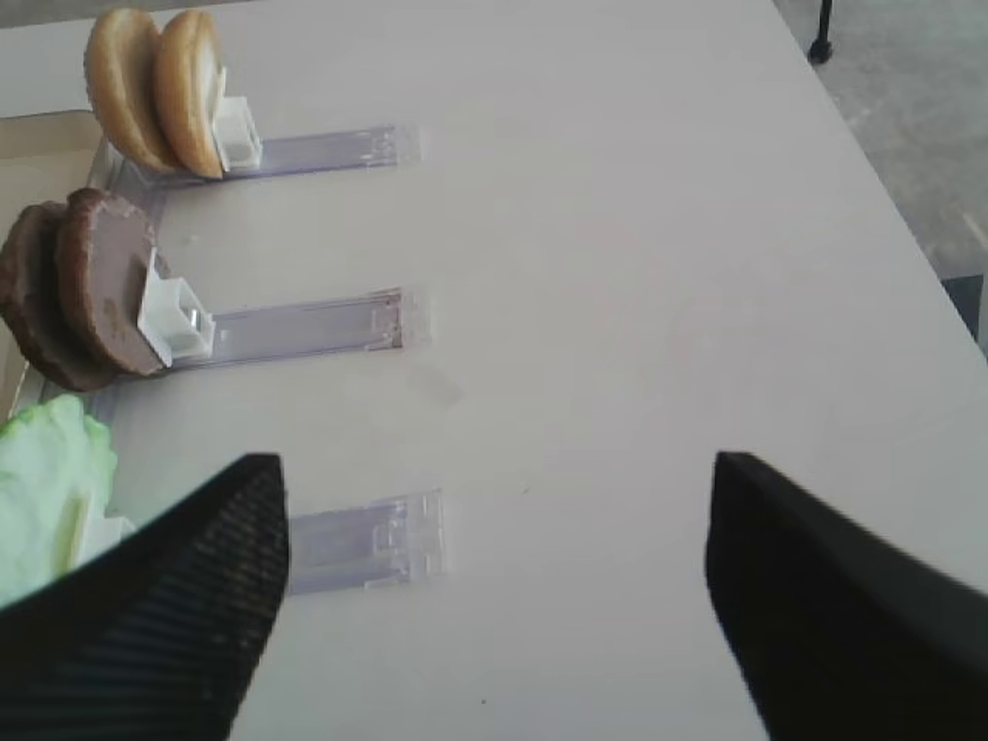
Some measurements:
Q1. Would the hand remain short of the patties located at column 77, row 295 following a 0.36 m forward move along its axis?
A. Yes
B. No
A1. B

Q2. Need the left-right offset of the patties located at column 77, row 295 wrt the fingertips.
A. left by 0.18 m
B. right by 0.18 m
A2. A

